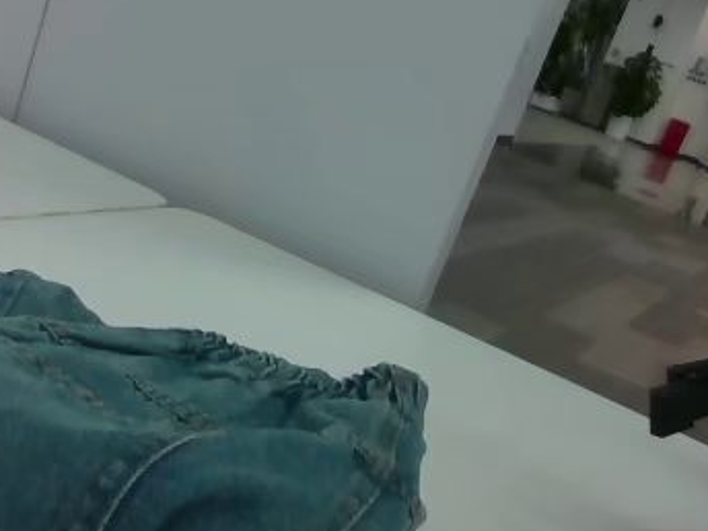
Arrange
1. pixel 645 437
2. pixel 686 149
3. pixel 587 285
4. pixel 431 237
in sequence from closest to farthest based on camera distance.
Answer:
1. pixel 645 437
2. pixel 431 237
3. pixel 587 285
4. pixel 686 149

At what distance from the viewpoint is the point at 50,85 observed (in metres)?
1.036

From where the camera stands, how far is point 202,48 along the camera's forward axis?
0.985 meters

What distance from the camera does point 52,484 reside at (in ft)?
1.165

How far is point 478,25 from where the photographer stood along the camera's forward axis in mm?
912

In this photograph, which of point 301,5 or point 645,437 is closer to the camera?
point 645,437

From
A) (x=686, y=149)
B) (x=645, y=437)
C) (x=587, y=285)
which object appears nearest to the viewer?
(x=645, y=437)

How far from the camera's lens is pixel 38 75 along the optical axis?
1040 millimetres

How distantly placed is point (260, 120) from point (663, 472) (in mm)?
416

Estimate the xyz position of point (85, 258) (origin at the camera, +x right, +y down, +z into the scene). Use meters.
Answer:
(-0.158, -0.005, 0.730)

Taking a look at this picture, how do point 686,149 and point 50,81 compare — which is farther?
point 686,149

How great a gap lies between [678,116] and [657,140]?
151 mm

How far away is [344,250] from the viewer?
0.962m

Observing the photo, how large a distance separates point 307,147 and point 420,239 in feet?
0.372

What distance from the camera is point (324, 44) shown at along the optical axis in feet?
3.122

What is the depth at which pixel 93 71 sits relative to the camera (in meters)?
1.021

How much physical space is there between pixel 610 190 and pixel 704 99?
2.026 feet

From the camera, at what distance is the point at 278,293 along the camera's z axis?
0.806 m

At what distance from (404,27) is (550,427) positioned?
337mm

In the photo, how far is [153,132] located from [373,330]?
0.307 metres

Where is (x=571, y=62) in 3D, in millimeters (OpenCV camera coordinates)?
(1086, -1025, 6570)

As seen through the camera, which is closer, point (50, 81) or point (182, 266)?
point (182, 266)

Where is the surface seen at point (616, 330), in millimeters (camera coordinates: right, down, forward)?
(868, 219, 4313)
